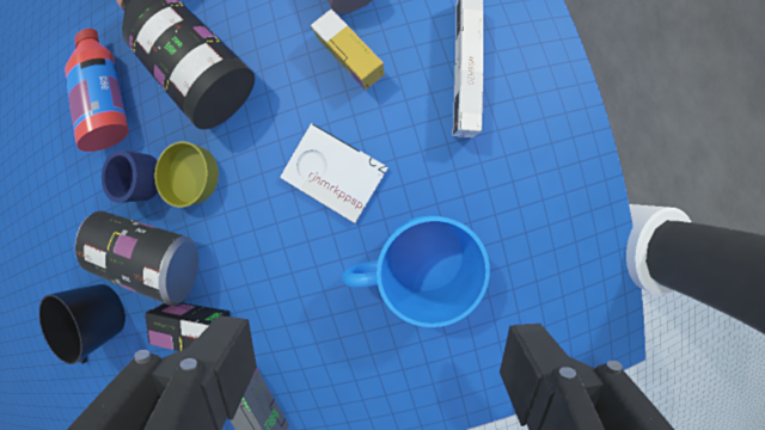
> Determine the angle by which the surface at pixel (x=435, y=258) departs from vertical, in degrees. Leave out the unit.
90
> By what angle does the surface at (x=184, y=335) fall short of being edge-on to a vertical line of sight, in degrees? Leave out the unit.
90
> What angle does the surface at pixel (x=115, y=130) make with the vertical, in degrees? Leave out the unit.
0
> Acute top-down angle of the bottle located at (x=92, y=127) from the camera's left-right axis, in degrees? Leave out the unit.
68
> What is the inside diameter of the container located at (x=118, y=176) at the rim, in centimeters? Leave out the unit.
4.0
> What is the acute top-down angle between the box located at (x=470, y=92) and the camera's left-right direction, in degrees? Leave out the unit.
86
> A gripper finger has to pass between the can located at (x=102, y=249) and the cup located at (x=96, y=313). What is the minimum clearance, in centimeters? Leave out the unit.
2.5
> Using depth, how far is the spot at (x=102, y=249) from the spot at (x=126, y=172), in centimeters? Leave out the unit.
9.2
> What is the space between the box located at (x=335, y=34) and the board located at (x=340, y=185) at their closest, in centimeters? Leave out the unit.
4.9
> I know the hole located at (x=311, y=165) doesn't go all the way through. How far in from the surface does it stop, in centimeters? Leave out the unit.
0.4
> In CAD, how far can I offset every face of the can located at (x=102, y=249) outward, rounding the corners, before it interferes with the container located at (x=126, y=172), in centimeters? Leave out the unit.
1.5
